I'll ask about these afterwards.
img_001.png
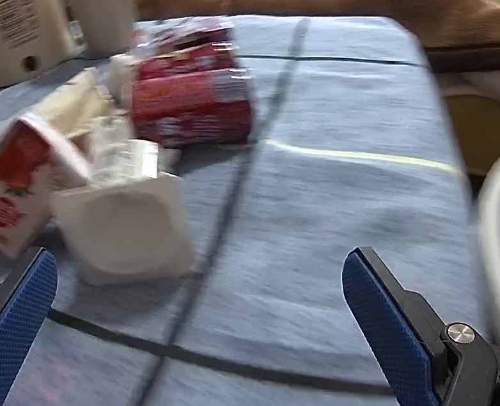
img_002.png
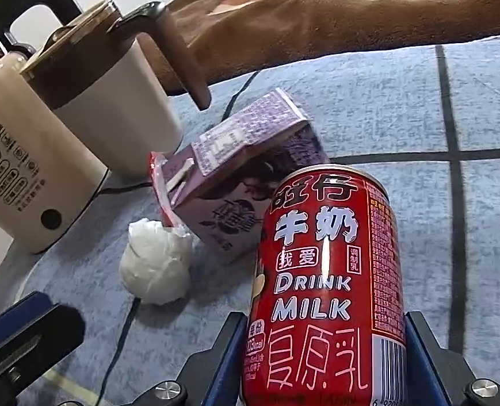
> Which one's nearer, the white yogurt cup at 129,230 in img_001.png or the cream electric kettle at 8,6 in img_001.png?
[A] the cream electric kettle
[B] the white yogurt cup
[B] the white yogurt cup
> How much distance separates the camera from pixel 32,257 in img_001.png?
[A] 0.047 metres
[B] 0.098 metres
[B] 0.098 metres
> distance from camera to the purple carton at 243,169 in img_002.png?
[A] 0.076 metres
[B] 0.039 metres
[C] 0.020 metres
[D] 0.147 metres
[D] 0.147 metres
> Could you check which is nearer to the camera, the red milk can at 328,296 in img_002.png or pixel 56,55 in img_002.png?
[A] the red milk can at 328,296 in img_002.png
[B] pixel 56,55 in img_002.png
[A] the red milk can at 328,296 in img_002.png
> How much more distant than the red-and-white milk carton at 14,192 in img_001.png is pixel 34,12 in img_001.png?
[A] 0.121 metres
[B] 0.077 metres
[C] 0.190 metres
[C] 0.190 metres
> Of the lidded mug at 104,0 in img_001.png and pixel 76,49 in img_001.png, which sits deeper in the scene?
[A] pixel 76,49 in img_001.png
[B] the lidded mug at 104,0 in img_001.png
[A] pixel 76,49 in img_001.png
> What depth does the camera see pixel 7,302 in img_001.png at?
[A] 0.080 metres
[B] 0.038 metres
[A] 0.080 metres
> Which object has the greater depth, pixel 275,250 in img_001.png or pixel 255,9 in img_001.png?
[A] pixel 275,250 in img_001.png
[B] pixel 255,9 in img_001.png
[B] pixel 255,9 in img_001.png
